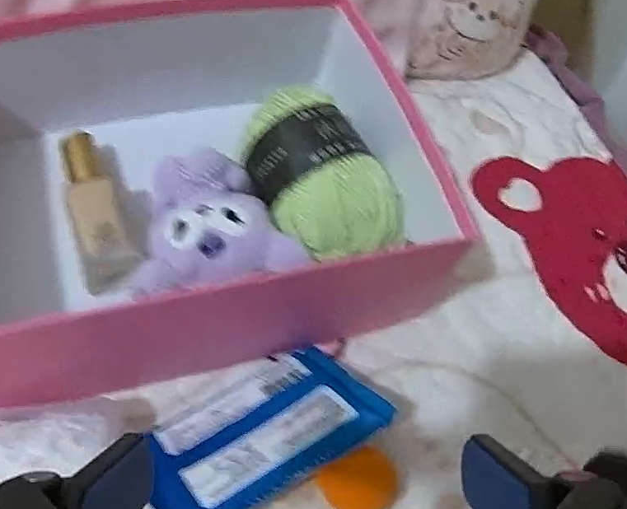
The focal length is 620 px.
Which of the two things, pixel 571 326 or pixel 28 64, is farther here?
pixel 571 326

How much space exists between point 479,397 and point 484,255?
118 millimetres

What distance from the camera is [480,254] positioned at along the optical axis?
1.525 ft

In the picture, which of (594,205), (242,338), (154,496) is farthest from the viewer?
(594,205)

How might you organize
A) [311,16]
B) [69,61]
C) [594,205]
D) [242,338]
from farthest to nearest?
[594,205]
[311,16]
[69,61]
[242,338]

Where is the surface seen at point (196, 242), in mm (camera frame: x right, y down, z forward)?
(-71, -8, 372)

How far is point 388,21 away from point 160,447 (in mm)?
389

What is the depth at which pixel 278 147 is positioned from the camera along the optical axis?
1.281 feet

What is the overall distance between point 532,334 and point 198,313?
10.36 inches

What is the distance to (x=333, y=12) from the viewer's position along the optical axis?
0.434 metres

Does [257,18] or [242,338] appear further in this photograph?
[257,18]

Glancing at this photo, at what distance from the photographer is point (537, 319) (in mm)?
444

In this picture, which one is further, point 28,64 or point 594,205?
point 594,205

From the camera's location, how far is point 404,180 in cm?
39.0

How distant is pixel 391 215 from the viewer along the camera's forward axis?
15.23 inches

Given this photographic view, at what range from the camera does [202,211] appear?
0.384 meters

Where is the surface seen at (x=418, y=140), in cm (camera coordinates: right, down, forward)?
(6.4, -7.0, 37.0)

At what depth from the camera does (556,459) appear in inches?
15.20

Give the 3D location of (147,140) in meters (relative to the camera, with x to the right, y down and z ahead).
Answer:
(-0.125, -0.088, 0.453)

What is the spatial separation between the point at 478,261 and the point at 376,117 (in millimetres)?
136

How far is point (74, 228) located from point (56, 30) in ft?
0.434

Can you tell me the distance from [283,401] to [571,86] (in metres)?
0.482

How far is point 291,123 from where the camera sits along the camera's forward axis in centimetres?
39.3
